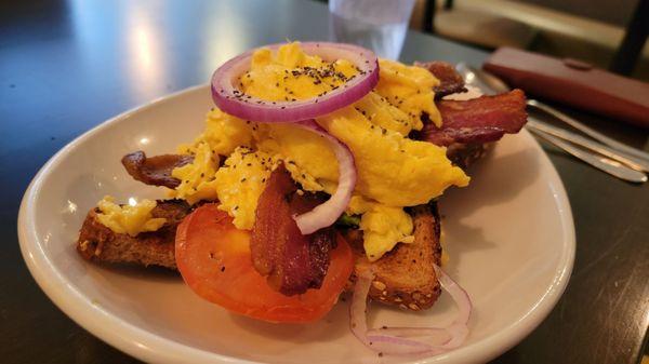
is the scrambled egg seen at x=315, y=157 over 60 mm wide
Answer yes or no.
yes
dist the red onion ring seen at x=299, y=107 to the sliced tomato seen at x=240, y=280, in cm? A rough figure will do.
7 cm
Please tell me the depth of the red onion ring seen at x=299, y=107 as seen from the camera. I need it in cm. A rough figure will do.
34 cm
